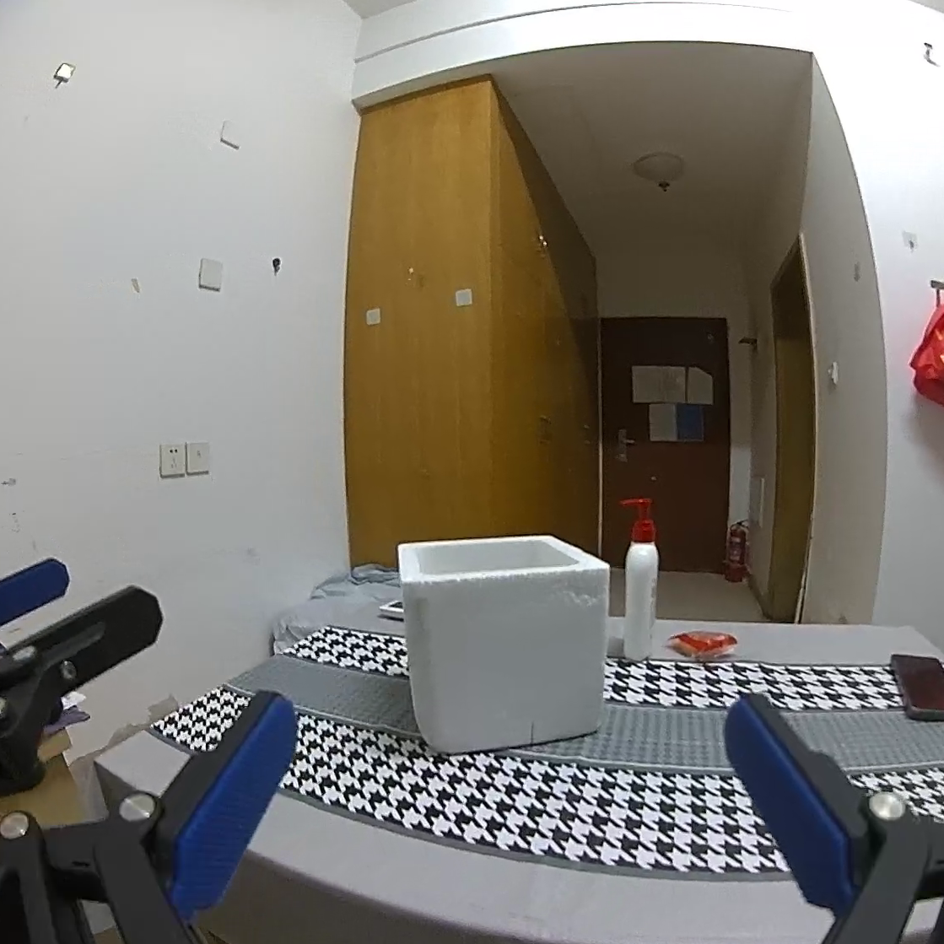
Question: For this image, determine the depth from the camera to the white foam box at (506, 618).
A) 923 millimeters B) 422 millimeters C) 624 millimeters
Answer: B) 422 millimeters

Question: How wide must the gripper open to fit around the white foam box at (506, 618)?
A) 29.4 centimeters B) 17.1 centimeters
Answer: B) 17.1 centimeters

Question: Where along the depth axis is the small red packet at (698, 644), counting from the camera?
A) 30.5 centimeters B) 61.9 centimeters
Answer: B) 61.9 centimeters

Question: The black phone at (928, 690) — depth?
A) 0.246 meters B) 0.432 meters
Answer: B) 0.432 meters

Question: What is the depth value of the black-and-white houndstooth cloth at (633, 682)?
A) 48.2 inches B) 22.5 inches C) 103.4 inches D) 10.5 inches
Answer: B) 22.5 inches

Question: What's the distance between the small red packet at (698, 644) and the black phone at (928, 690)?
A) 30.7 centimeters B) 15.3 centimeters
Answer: A) 30.7 centimeters

